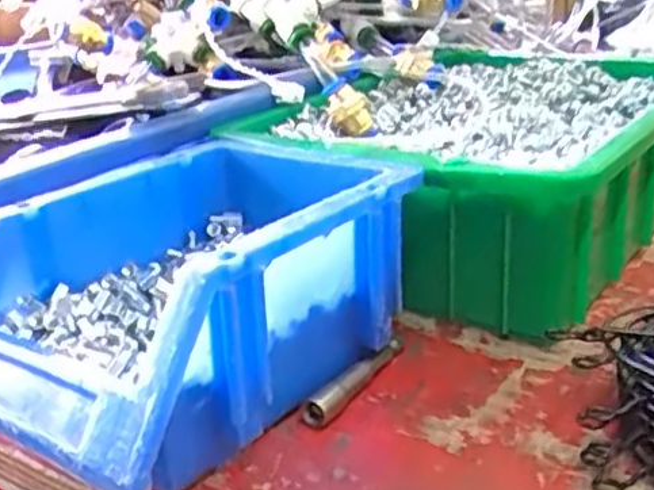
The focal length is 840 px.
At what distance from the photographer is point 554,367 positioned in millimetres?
320

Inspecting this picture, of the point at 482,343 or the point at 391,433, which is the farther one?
the point at 482,343

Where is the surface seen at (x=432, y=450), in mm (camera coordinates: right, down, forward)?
(34, 67, 274)

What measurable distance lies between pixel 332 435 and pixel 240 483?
0.126 ft

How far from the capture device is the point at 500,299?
0.373 m

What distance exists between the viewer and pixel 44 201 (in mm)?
299

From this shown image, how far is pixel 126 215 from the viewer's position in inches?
12.92

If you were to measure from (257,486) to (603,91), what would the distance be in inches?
12.71

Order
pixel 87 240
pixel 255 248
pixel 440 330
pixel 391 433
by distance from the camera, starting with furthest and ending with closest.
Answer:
1. pixel 440 330
2. pixel 87 240
3. pixel 391 433
4. pixel 255 248

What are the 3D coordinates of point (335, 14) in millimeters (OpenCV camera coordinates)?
(5, -146, 533)

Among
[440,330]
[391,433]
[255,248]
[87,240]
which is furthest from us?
[440,330]

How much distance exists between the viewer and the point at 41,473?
270 millimetres

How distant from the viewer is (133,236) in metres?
0.330

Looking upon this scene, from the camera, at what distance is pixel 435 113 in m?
0.441

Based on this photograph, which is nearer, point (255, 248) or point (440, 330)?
point (255, 248)

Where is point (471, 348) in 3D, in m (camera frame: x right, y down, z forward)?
(0.058, 0.041, 0.336)

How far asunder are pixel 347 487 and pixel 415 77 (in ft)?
0.884

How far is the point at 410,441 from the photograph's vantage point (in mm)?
278

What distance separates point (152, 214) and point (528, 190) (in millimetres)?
146

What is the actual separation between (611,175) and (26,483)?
0.236 metres

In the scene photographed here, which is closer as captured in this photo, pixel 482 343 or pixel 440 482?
pixel 440 482

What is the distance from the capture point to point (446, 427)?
0.933ft
